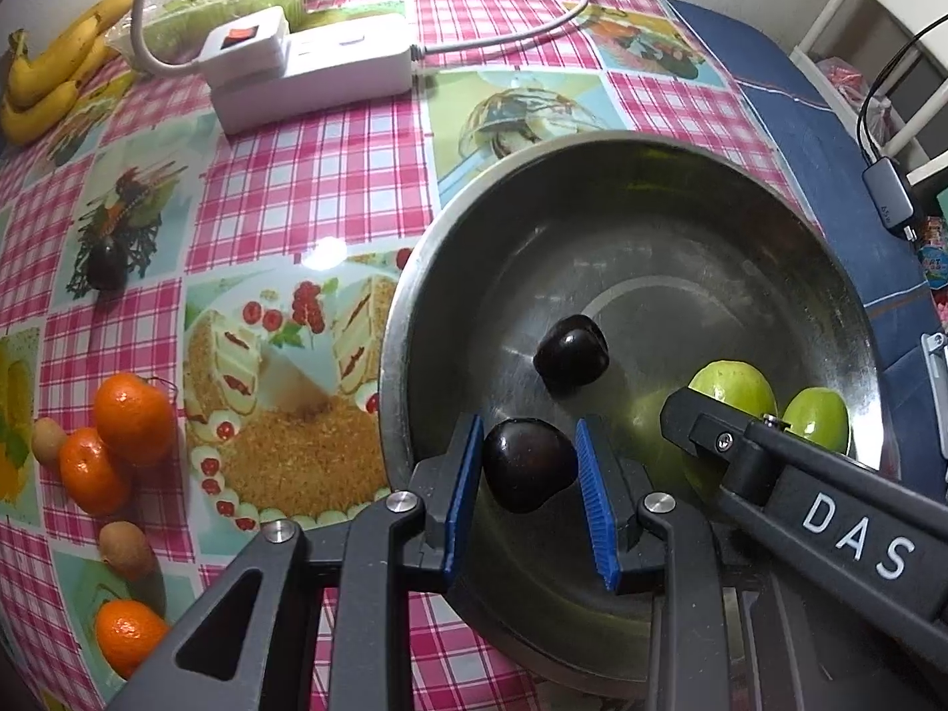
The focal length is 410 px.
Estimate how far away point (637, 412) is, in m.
0.154
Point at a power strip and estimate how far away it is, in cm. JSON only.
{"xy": [267, 74], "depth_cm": 14.8}
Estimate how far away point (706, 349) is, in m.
0.171
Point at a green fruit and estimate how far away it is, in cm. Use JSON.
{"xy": [816, 414], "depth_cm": 13.7}
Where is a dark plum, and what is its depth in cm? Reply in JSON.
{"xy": [526, 459], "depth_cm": 10.7}
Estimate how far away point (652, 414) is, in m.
0.155
